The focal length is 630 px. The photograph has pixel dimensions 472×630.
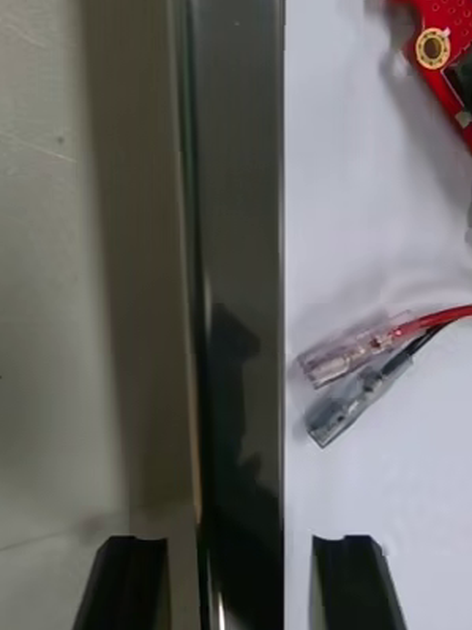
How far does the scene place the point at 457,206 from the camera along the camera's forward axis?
120 millimetres

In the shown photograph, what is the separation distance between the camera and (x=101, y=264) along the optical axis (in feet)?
0.31

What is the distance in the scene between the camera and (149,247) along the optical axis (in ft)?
0.32

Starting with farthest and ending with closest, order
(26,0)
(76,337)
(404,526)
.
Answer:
1. (404,526)
2. (76,337)
3. (26,0)

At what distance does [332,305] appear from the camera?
117 mm

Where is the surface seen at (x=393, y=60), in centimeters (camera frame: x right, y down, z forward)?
(2.7, -4.4, 10.3)

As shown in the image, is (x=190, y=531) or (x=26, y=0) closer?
(x=26, y=0)

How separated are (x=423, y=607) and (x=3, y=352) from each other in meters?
0.13

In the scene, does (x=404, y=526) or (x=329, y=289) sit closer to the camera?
(x=329, y=289)

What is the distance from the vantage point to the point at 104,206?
9.2cm

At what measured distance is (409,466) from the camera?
142 millimetres

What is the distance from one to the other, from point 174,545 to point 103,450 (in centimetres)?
2.7

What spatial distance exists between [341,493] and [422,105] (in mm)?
81

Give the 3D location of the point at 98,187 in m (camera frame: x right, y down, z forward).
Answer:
(-0.020, -0.019, 0.090)

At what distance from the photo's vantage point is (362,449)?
13.4cm

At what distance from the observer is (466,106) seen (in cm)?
10.8

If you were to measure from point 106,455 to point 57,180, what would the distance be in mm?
48

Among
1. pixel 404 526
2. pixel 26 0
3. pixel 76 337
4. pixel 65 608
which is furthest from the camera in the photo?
pixel 404 526

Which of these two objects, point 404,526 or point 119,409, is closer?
point 119,409

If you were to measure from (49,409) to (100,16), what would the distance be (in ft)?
0.20

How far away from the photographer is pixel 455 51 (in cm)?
10.3

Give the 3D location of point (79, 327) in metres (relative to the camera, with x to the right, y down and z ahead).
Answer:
(-0.024, 0.002, 0.098)

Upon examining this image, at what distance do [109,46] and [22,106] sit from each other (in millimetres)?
14
